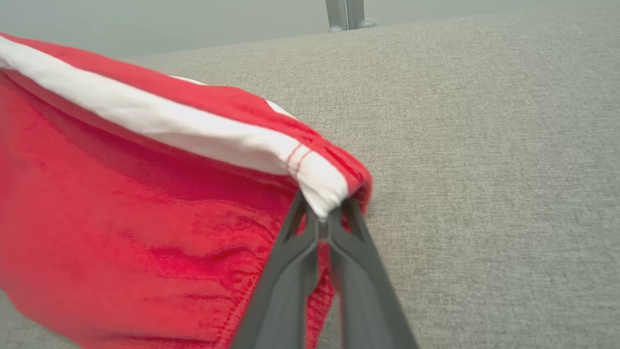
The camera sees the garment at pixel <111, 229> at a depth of 0.173 metres.
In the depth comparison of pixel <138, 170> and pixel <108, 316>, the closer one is pixel <108, 316>.
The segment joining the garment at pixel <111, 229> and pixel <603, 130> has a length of 0.268 metres.
